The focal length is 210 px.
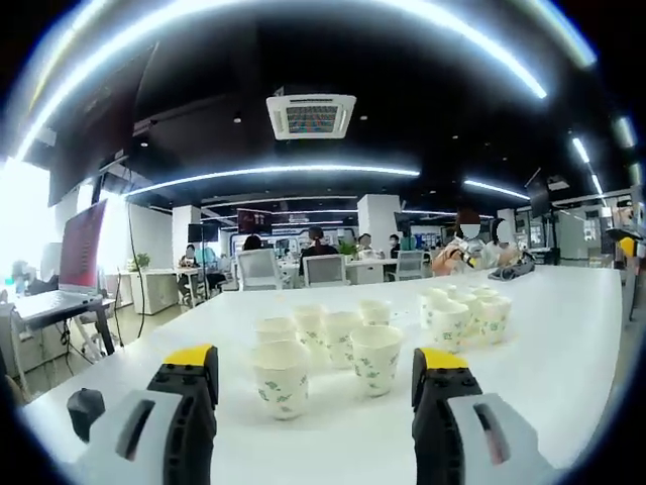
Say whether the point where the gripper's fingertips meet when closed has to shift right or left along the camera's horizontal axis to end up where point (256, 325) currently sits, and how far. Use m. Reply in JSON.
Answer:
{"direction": "left", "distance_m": 0.097}

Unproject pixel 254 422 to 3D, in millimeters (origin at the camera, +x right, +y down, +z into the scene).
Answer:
(-75, 192, 178)

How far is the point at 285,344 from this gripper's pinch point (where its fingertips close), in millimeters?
131

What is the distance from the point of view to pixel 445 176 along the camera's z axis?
4013mm

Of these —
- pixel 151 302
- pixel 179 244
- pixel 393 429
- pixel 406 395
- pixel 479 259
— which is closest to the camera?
pixel 393 429

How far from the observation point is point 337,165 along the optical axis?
3857mm

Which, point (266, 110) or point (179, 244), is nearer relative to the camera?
point (266, 110)

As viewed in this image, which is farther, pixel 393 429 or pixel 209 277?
pixel 209 277

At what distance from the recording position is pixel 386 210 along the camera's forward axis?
544.1 centimetres

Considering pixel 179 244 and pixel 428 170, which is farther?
pixel 179 244

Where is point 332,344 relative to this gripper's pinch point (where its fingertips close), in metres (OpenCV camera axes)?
(0.021, 0.089, 0.186)

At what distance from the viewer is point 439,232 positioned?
17.592ft

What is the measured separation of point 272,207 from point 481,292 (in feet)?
17.688

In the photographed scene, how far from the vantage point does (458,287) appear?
825 mm

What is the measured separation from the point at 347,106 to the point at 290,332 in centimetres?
237.6

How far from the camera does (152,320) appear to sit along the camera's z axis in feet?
8.146

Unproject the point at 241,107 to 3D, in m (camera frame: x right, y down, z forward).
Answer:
(-0.997, -1.856, 2.099)

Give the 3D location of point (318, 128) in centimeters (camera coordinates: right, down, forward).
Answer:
(-2.4, -158.6, 237.0)

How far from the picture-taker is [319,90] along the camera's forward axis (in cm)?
184.4

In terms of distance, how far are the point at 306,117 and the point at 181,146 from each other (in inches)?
86.77

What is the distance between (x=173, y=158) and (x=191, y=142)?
26.29 inches

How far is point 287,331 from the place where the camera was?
0.976ft

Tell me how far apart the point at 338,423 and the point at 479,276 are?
1.287 meters

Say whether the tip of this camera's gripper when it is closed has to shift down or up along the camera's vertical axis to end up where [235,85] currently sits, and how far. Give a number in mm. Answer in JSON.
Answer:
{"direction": "up", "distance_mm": 1936}

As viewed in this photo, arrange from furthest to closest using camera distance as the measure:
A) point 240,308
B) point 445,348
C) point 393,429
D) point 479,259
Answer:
point 479,259 > point 240,308 > point 445,348 > point 393,429

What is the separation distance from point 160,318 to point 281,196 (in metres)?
3.917

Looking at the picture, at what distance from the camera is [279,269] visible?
2136 millimetres
